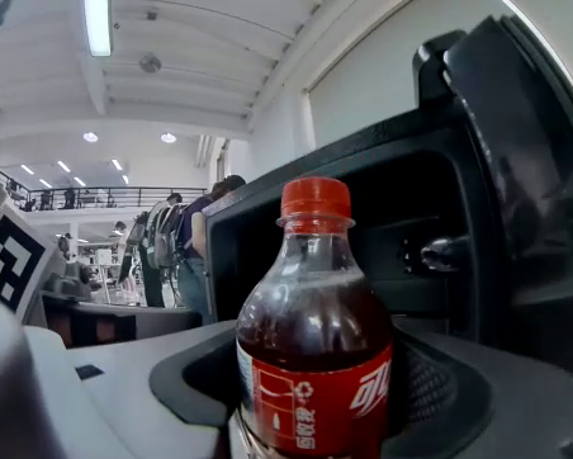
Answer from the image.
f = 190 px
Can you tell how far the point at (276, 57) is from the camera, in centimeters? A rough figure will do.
162 centimeters, roughly.
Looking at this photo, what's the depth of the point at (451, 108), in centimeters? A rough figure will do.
It's 8 centimeters away.
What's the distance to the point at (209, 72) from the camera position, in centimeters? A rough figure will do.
Depth: 176 centimeters.
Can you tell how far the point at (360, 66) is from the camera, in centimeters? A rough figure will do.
It's about 112 centimeters away.
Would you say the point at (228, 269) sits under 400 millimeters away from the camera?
Yes.
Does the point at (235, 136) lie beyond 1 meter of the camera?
Yes.
